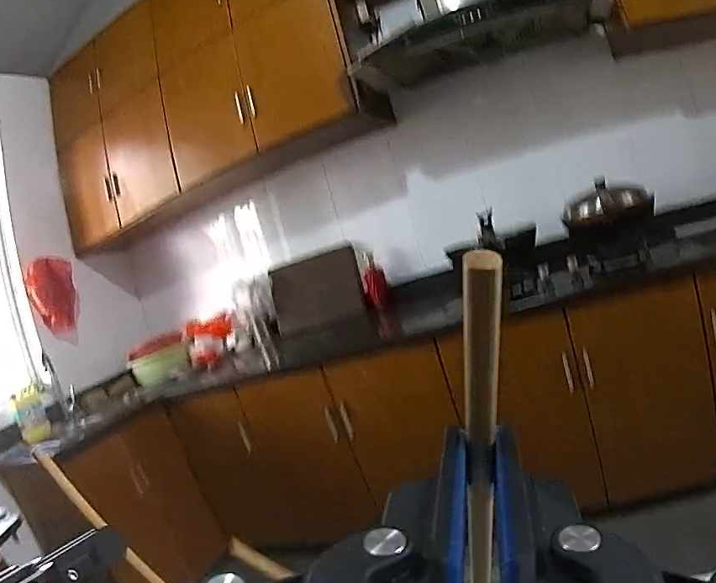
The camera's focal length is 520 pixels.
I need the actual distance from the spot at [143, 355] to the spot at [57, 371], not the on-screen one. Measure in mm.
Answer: ~438 mm
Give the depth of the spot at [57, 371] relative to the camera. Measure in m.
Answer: Looks like 2.065 m.
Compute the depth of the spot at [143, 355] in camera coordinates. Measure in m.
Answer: I'd say 2.255 m.
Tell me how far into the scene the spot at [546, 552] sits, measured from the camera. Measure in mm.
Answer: It's 73 mm away.
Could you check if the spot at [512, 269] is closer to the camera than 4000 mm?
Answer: yes
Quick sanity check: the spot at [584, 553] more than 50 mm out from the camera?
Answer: yes
